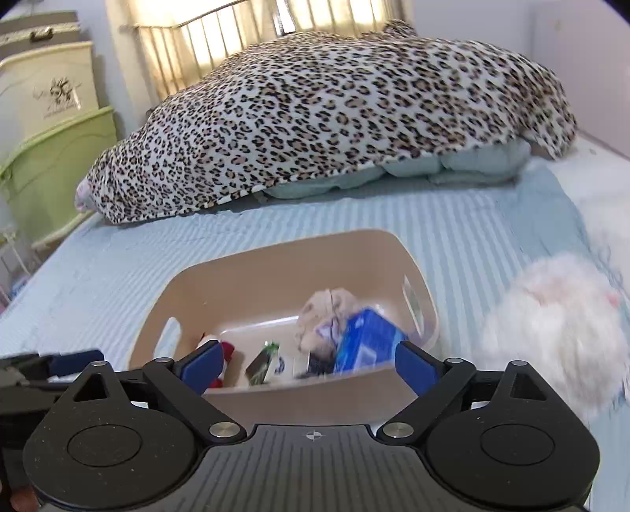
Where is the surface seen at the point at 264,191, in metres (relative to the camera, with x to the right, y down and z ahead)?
(-0.124, -0.219, 0.723)

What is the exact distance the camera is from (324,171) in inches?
24.71

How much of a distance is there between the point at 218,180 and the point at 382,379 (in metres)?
0.64

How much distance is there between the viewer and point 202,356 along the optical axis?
0.365ft

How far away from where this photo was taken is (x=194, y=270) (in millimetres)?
372

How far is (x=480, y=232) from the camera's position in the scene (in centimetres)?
46.7

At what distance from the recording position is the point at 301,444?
0.05m

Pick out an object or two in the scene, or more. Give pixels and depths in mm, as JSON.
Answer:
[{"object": "blue packet", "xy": [365, 343], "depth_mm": 278}, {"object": "pale pink plush", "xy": [327, 311], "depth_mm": 328}, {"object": "leopard-print blanket", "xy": [335, 114], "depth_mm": 540}, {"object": "beige plastic bin", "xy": [275, 260], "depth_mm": 372}, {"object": "white fluffy toy", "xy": [555, 331], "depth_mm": 189}, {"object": "green packet", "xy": [266, 362], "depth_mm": 327}]

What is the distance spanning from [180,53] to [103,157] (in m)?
1.27

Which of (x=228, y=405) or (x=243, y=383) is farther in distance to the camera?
(x=243, y=383)

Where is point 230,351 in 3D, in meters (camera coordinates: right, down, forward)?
(-0.107, 0.096, 0.364)

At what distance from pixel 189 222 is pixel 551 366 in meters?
0.80

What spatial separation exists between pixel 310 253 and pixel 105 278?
56.6 cm

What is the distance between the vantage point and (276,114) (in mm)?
565

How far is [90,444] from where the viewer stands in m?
0.04

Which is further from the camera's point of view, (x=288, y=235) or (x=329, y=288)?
(x=288, y=235)

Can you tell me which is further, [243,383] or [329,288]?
[329,288]

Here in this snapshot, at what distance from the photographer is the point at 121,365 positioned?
383mm
